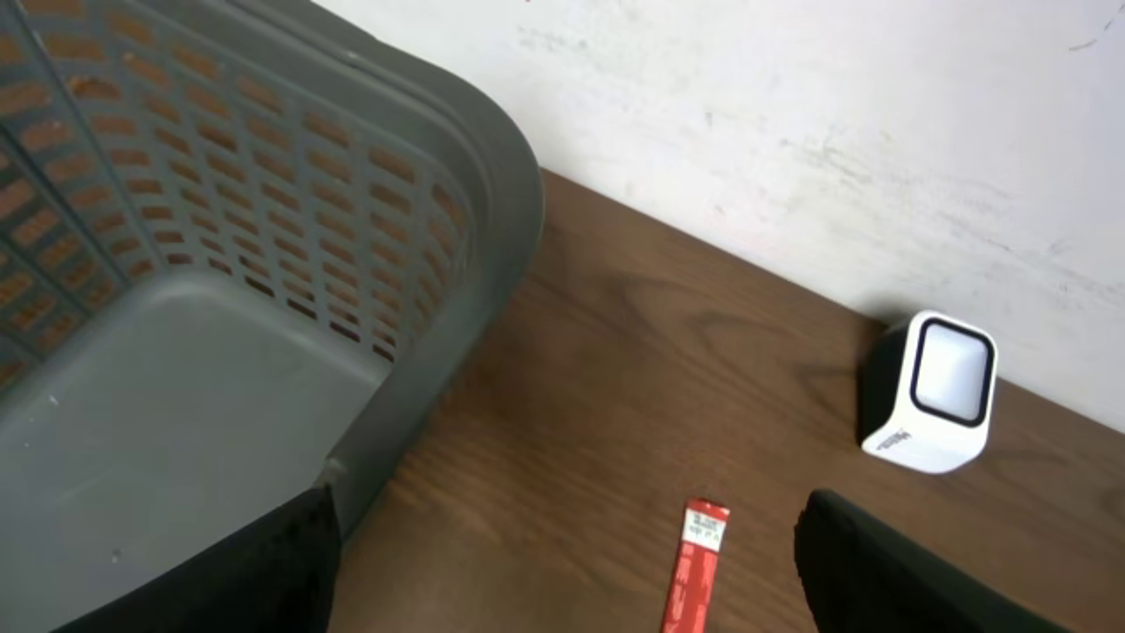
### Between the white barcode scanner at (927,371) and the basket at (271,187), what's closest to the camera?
the basket

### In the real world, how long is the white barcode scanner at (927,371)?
14.2 cm

